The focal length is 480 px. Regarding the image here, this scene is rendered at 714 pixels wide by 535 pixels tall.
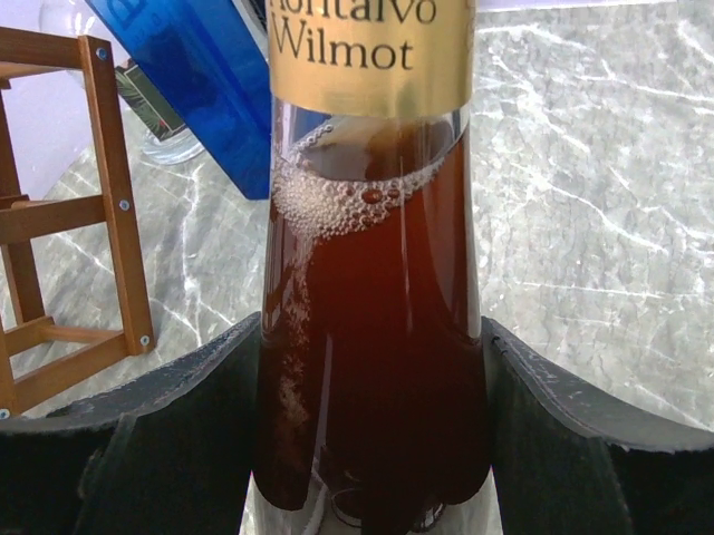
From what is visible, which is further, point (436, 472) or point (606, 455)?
point (436, 472)

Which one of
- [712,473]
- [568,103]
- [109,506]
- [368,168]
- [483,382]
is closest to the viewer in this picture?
[712,473]

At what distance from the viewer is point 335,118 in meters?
0.09

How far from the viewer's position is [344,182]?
93 mm

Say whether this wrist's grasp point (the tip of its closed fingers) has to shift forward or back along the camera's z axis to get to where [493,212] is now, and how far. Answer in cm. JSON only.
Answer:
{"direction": "forward", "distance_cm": 20.6}

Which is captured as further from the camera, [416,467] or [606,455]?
[416,467]

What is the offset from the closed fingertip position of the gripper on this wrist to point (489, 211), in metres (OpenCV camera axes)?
(0.093, -0.061, 0.208)

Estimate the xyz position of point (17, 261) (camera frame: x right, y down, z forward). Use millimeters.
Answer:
(-279, -5, 420)

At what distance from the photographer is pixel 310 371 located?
101mm

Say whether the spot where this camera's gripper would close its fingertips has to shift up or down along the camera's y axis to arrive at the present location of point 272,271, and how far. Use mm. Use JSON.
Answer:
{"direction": "up", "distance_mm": 18}

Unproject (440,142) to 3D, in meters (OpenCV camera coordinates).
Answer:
(0.017, -0.025, 0.095)

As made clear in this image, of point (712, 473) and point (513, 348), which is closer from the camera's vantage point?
point (712, 473)

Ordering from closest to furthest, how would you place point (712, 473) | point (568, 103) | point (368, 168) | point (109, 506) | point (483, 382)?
1. point (712, 473)
2. point (109, 506)
3. point (368, 168)
4. point (483, 382)
5. point (568, 103)

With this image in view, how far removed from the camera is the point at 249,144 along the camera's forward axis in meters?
0.39

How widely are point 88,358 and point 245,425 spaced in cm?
29.3

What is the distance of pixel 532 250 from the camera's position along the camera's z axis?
328 millimetres

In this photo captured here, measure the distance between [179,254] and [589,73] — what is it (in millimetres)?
396

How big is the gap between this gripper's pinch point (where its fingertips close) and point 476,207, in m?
0.24

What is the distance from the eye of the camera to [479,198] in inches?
14.44

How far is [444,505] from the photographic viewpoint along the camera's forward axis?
103 millimetres

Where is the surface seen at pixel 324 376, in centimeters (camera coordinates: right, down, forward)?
(-0.7, 2.2, 10.0)

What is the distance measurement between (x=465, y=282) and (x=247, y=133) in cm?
31.4

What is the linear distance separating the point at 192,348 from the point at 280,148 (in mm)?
321

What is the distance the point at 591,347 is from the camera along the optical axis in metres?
0.28

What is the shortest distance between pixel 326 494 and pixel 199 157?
1.556 ft

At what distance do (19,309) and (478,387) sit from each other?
0.44 m

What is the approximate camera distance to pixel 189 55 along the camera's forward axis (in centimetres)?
33.4
